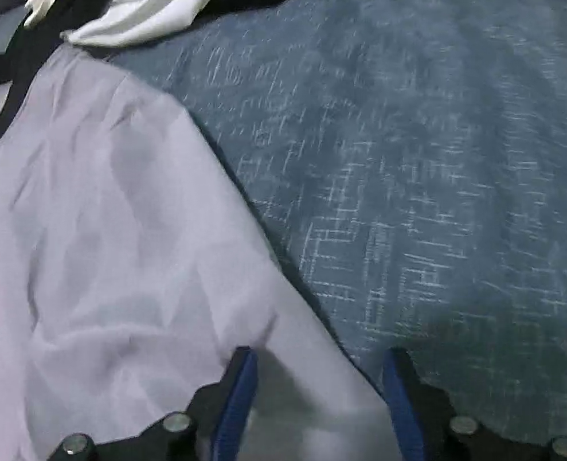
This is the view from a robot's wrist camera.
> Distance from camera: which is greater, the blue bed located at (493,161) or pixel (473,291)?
the blue bed located at (493,161)
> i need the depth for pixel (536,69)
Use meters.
about 0.188 meters
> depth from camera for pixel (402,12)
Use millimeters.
about 233 millimeters
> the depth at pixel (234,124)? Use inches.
about 7.5 inches
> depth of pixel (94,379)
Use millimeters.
about 121 millimeters
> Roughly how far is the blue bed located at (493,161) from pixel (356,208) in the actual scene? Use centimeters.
about 8.1 centimeters
